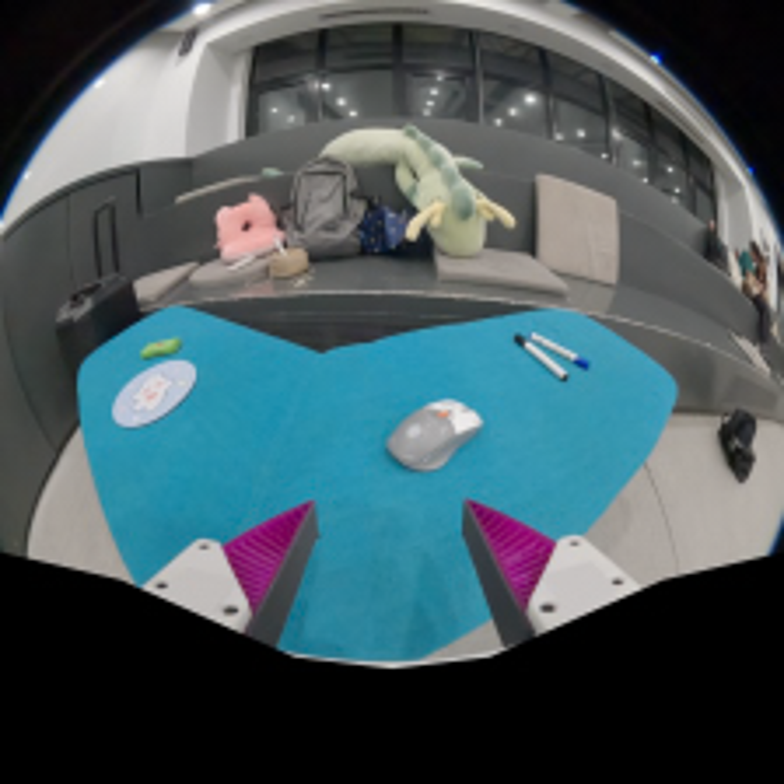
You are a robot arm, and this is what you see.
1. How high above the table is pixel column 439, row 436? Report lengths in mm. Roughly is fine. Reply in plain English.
Its height is 31mm.
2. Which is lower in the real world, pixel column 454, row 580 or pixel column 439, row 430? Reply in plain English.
It's pixel column 454, row 580.
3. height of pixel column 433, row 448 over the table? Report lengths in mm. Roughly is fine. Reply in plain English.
It's 24mm up.
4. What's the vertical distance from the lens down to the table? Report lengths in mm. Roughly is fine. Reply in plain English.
The camera is at 277mm.
